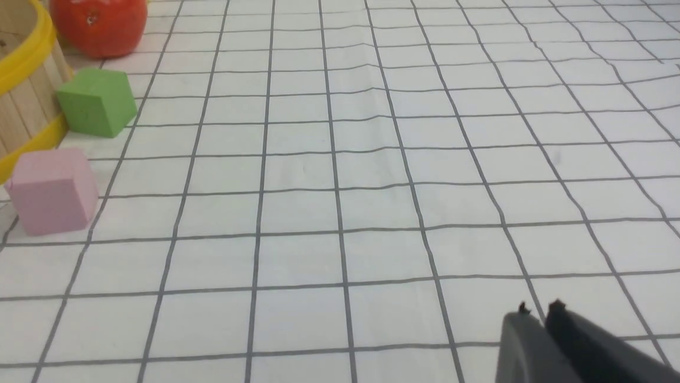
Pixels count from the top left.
Which way, left or right, is the correct direction to pan the camera to centre the green cube at 97,102? Answer: Left
Ignoring the half of the frame that the pink cube at 49,187 is missing from, which half remains to look at, right or left? Answer: Left
If a loop walks image rows from top to bottom, which of the green cube at 97,102 or the pink cube at 49,187 does it hit first? Answer: The green cube
